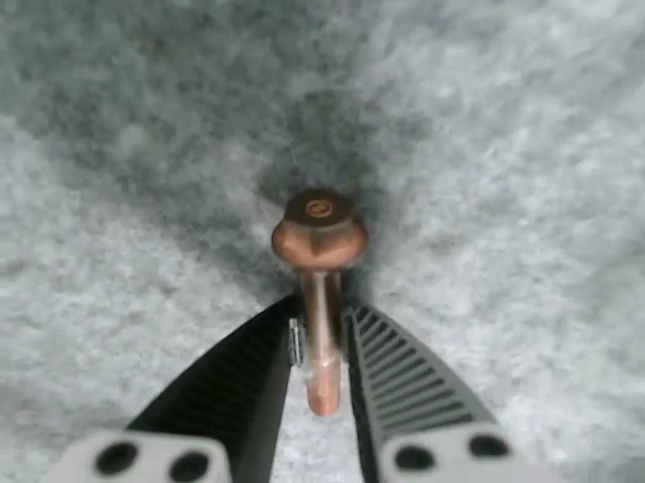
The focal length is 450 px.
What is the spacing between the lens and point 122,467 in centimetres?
7.1

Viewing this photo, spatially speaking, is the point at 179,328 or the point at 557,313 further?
the point at 179,328

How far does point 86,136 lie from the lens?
0.119 meters

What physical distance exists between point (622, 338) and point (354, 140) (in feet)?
0.340

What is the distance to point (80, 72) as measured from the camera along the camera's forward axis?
110 mm

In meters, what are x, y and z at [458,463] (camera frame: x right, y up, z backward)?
(0.021, -0.035, -0.071)

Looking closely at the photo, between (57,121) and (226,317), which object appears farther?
(226,317)

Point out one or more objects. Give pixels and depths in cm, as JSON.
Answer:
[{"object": "bolt", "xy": [319, 236], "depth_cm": 10.3}]

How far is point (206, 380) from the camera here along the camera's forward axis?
0.311ft

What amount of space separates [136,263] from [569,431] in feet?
0.536

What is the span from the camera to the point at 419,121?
10.8 cm

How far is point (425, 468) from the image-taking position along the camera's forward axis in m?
0.073

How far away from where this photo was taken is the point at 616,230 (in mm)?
119

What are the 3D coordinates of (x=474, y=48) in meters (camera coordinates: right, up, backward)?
(0.033, 0.041, -0.098)

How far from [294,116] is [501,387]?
0.384 feet

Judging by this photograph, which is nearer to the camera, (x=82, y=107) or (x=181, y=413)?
(x=181, y=413)

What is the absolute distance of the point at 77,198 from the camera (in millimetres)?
131
